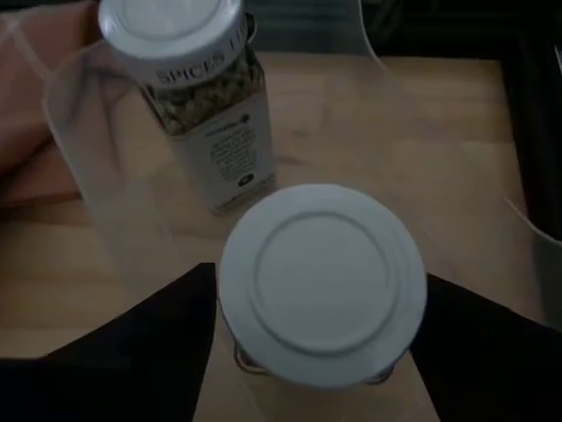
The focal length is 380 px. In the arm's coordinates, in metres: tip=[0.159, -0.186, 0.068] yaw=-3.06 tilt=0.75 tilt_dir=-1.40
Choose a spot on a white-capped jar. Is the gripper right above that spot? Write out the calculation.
White-capped jar: at (320, 278)
Spot straight below the gripper: (313, 277)
Gap right in the image ≈ 0.002 m
Gap up in the image ≈ -0.005 m
Image right, in the arm's axes = (cos(yaw), sin(yaw)) = (cos(-3.06), sin(-3.06)) = (-0.997, -0.082)
Image up, in the arm's axes = (-sin(yaw), cos(yaw)) = (0.082, -0.997)
Move = gap right · image right + gap up · image up = 0.002 · (-0.997, -0.082) + (-0.005) · (0.082, -0.997) = (-0.002, 0.005) m
Goal = tip + move = (0.159, -0.186) + (-0.002, 0.005) = (0.157, -0.181) m
Length of the move = √((-0.002)² + 0.005²) = 0.005 m
Lined up (within 0.02 m)? 0.005 < 0.02, so yes
